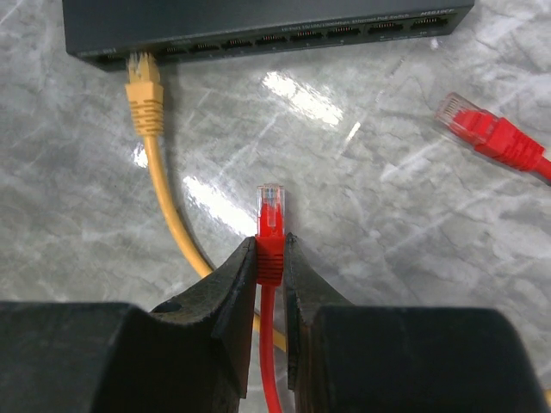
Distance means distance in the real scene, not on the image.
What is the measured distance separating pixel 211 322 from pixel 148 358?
0.023 m

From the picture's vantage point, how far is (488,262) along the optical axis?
0.143 m

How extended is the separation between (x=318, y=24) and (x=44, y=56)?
141 millimetres

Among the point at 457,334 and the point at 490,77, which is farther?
the point at 490,77

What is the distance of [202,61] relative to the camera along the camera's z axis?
15.7cm

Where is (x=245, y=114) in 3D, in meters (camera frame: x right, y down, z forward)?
(-0.016, -0.041, 0.155)

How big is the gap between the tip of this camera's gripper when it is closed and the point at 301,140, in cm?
4.9

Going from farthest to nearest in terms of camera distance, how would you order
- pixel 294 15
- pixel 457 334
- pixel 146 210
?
1. pixel 146 210
2. pixel 294 15
3. pixel 457 334

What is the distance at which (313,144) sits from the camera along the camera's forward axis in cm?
15.1

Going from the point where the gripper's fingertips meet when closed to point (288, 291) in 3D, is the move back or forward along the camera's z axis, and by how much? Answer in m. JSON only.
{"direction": "back", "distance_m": 0.061}

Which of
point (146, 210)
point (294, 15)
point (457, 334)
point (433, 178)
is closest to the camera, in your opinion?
point (457, 334)

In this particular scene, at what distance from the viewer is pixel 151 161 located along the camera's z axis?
0.507ft

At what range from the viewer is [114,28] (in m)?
0.134

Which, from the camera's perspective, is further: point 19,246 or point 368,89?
point 19,246

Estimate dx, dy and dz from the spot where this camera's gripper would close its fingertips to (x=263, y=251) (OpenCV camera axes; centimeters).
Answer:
(-0.2, 0.1, -1.0)

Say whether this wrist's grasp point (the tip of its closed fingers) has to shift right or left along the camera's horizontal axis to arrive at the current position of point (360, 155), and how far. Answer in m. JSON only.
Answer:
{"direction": "right", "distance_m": 0.040}

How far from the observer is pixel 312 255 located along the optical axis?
0.155 meters

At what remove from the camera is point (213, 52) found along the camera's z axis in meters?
0.147

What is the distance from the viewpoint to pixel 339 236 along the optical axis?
0.153 meters

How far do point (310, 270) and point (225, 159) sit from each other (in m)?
0.077

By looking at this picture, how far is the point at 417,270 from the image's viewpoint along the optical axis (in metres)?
0.148

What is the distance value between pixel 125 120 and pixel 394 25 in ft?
0.420

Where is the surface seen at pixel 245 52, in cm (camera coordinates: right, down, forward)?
(-1.6, -6.8, 15.1)

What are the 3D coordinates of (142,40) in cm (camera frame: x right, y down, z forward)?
(-5.5, -6.5, 13.3)

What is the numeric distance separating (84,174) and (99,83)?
0.046 m

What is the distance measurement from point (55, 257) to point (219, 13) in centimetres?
14.7

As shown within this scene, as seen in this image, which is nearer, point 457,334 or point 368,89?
point 457,334
